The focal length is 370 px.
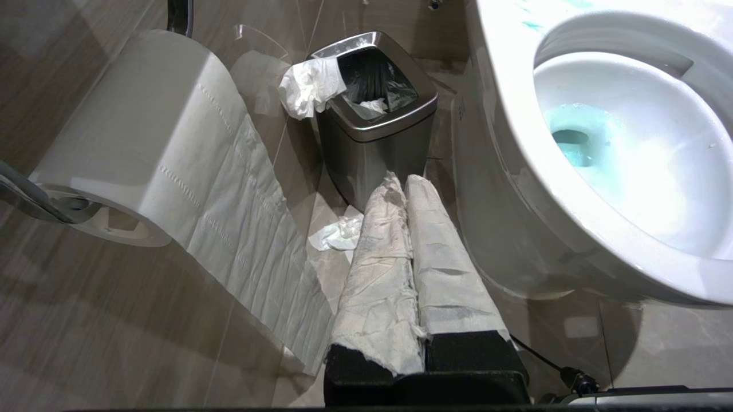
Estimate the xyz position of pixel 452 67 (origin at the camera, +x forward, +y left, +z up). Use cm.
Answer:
(107.2, -24.9, 41.5)

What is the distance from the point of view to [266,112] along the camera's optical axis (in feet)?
1.773

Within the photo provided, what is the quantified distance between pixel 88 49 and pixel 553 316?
29.89 inches

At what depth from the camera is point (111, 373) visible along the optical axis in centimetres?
28.3

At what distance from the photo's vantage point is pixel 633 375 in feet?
2.115

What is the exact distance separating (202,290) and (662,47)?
2.303ft

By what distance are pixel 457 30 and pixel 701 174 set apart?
2.305ft

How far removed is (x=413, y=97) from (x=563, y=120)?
260 millimetres

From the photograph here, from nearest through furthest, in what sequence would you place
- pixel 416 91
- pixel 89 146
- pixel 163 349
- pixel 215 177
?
pixel 89 146
pixel 215 177
pixel 163 349
pixel 416 91

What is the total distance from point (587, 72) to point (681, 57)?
11.6cm

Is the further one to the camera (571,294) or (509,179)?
(571,294)

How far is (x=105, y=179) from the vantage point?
0.510 feet

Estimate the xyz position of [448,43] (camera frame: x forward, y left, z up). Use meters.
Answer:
(1.045, -0.232, 0.474)

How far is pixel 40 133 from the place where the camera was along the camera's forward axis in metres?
0.210

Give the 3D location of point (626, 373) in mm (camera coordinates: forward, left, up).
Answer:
(647, -456, -285)

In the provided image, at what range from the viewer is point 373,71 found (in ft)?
2.399

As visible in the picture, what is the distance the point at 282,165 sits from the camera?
0.630 meters

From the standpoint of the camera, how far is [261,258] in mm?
301

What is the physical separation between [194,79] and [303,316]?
1.077 feet

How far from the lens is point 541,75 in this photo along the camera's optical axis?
561 mm

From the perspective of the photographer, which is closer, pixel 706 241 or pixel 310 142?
pixel 706 241

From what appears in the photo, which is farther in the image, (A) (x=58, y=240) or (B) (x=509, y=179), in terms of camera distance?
(B) (x=509, y=179)

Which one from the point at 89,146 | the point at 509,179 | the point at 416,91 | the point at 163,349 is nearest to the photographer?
the point at 89,146
